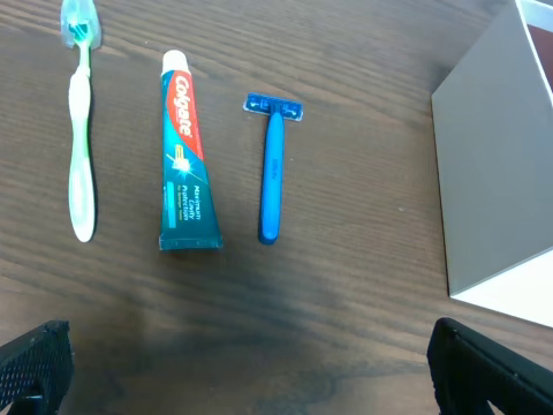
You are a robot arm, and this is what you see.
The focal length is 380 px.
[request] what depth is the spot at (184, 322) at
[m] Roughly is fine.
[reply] 0.18m.
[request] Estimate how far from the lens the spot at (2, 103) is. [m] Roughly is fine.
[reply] 0.22m.
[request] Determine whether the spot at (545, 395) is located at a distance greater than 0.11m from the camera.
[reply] No.
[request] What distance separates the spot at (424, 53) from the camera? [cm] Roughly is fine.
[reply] 38cm.
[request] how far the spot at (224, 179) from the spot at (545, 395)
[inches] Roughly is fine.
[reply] 8in.
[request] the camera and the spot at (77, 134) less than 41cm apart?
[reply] Yes.
